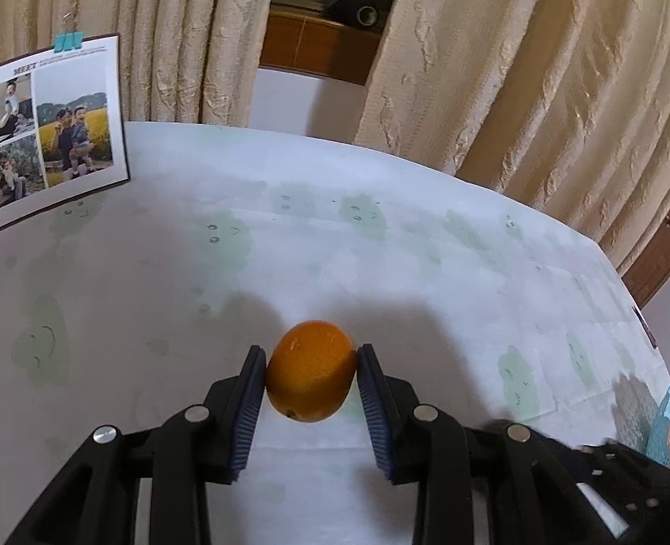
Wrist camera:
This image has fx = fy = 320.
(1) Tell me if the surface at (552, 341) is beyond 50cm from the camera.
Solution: no
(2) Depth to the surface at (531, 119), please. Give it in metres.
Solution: 0.472m
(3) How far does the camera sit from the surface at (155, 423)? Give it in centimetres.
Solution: 12.6cm
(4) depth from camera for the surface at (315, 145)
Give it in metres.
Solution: 0.313m
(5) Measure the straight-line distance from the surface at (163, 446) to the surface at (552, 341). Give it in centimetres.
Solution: 33.0cm
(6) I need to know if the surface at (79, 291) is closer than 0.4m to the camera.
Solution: yes
